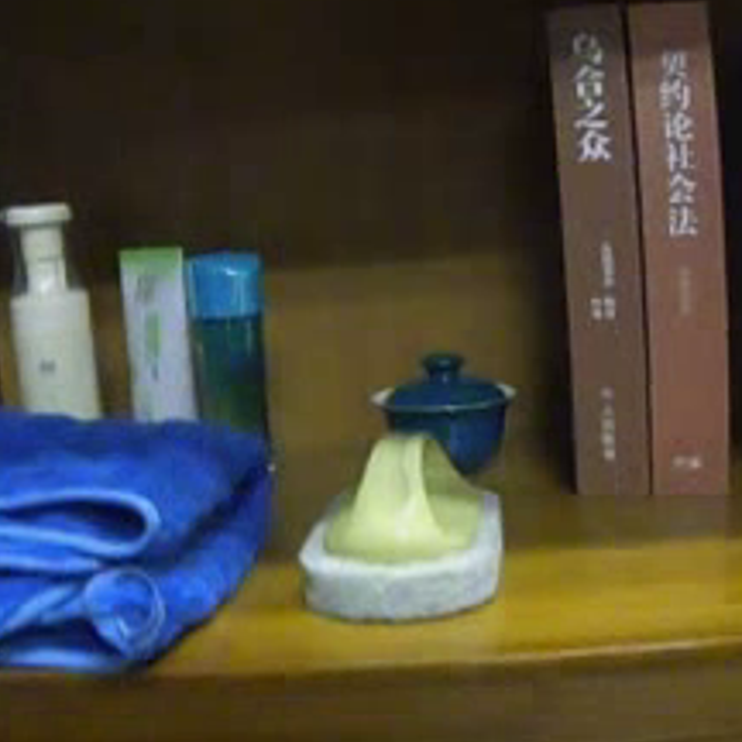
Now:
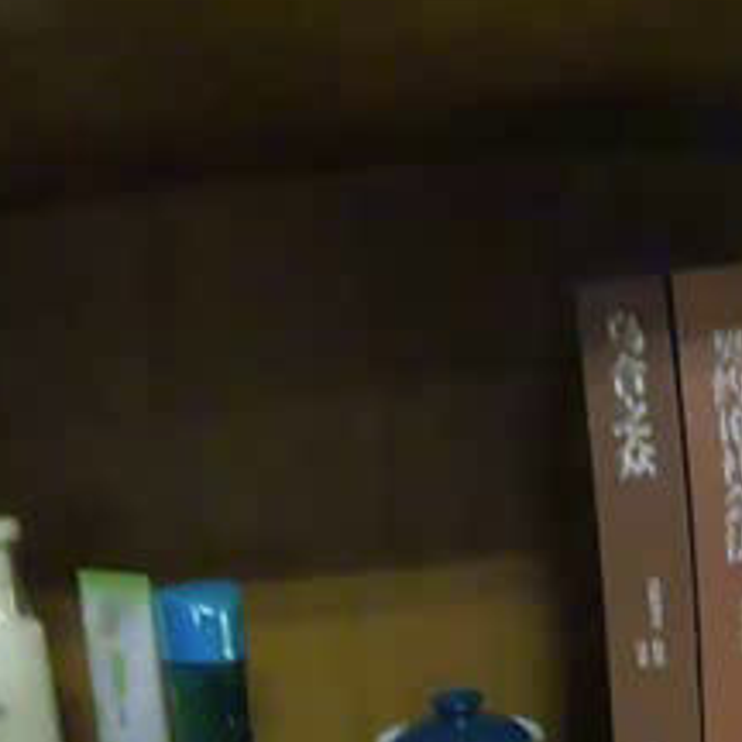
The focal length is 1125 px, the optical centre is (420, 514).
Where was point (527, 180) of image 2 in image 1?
out of view
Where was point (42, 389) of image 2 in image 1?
[89, 110]
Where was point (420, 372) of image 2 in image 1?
[420, 102]
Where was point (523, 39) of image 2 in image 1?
out of view
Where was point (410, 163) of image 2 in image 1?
out of view
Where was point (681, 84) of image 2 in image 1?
out of view
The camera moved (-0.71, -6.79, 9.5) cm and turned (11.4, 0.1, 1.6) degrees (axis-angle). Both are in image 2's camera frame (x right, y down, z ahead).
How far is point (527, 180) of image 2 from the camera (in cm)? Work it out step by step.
Same point in image 1: out of view, so can't triangulate
Depth ≈ 58.0 cm
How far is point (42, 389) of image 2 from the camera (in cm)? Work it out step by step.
Same point in image 1: (89, 110)
Lens distortion: too large to triangulate
Depth ≈ 59.2 cm
